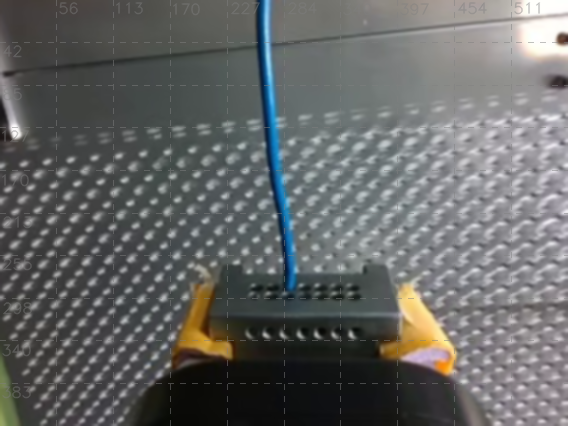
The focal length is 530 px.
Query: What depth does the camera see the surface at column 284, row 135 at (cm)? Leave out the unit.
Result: 41.6
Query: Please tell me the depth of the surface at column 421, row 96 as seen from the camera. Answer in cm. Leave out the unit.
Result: 39.8
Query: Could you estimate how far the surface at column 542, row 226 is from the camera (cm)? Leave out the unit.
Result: 42.5
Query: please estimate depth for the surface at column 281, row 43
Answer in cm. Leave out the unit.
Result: 39.6
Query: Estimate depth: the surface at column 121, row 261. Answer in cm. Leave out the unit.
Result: 46.5
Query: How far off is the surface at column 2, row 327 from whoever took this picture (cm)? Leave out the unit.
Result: 49.9
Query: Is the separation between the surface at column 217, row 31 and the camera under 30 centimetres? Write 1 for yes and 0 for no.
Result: 0
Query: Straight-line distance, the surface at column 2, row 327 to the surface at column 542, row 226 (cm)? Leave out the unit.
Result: 48.2
